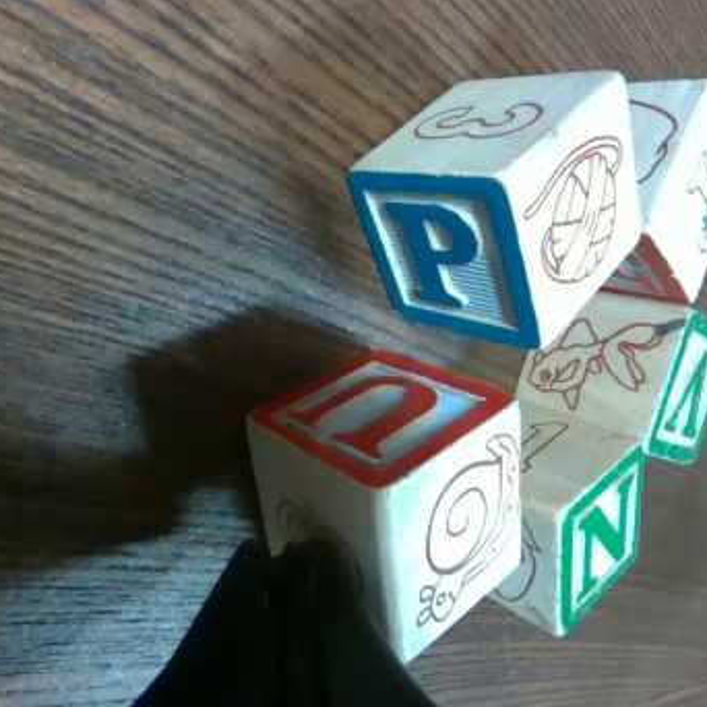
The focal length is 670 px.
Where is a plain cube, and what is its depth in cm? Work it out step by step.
Pixel: (685, 131)
Opposite edges: (668, 301), (693, 81)
Span in pixels = √((693 − 668)² + (301 − 81)²) = 221 px
Actual span ≈ 3.9 cm
Distance from the camera = focal length × actual span ÷ span in pixels = 670 × 3.9 ÷ 221 = 11.8 cm
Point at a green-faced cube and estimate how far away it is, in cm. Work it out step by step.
Pixel: (629, 373)
Opposite edges: (604, 424), (658, 303)
Span in pixels = √((658 − 604)² + (424 − 303)²) = 133 px
Actual span ≈ 2.6 cm
Distance from the camera = focal length × actual span ÷ span in pixels = 670 × 2.6 ÷ 133 = 13.1 cm
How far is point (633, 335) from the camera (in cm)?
13.4
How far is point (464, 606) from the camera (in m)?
0.096
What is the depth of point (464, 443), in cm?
8.8
